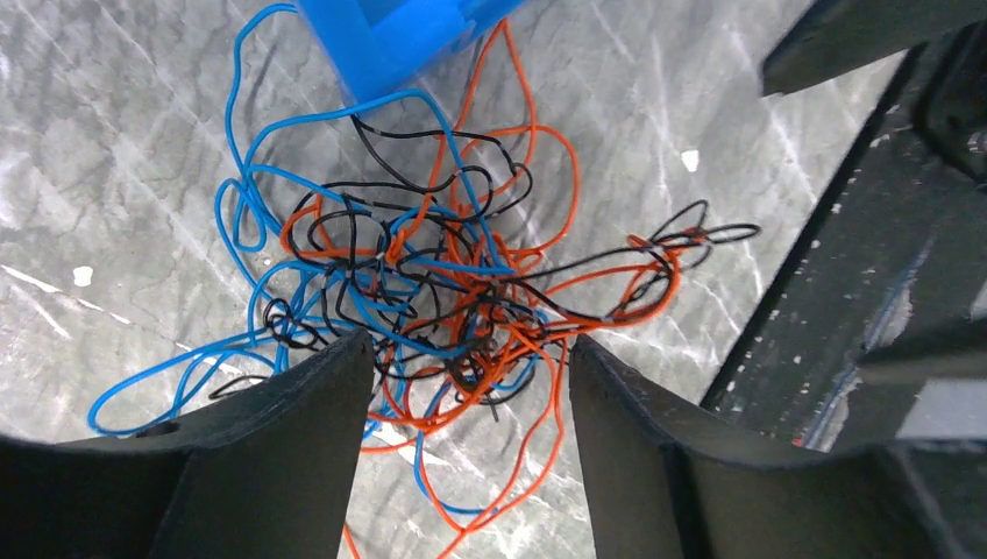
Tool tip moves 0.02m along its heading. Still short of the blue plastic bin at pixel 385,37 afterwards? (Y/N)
Y
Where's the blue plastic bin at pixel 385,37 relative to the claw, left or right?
left
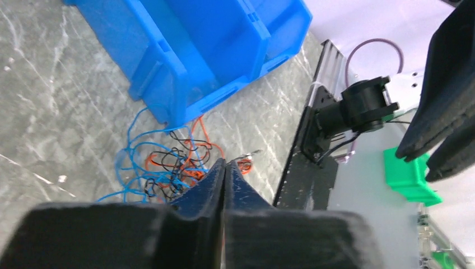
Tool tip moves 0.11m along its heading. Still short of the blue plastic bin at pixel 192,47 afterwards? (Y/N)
Y
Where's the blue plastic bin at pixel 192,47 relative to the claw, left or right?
left
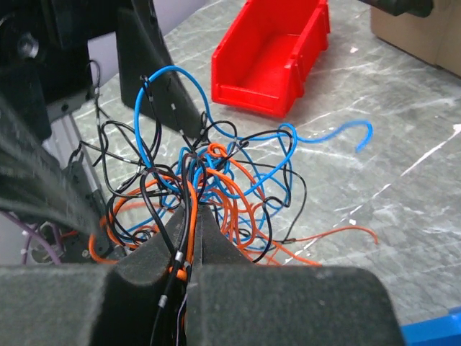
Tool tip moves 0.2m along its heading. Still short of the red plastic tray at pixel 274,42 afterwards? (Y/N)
Y
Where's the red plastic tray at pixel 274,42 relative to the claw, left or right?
right
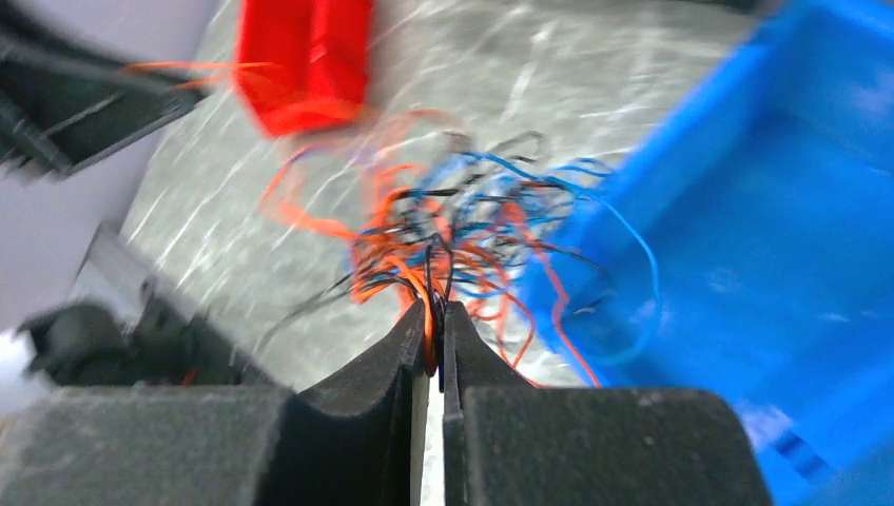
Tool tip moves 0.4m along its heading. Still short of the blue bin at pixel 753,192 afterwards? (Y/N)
N
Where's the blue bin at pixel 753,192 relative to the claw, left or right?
right
